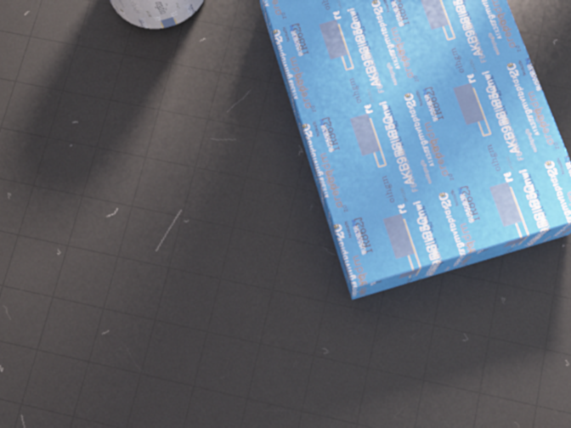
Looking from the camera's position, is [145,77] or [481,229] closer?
[481,229]

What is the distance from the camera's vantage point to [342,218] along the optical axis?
1.682ft

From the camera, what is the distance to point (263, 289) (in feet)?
1.845

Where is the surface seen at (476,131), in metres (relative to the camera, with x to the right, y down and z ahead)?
(0.124, -0.054, 0.520)

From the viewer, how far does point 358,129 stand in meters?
0.526

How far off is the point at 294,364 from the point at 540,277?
0.590ft

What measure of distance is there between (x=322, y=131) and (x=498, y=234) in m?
0.131

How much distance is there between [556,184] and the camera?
1.668ft

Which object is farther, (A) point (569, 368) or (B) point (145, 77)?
(B) point (145, 77)

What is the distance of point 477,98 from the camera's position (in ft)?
1.724

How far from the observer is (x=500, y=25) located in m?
0.536

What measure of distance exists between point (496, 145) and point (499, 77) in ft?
0.155

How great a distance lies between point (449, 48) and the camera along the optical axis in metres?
0.535

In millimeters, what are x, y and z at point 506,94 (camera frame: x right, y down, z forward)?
(145, -78, 525)

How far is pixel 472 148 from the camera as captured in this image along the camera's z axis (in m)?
0.518

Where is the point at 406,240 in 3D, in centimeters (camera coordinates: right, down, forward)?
(7.6, 1.7, 50.6)

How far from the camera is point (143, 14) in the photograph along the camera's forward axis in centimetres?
58.8

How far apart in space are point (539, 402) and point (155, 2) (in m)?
0.381

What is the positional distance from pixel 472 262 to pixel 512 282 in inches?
1.23

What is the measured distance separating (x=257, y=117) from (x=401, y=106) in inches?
4.58
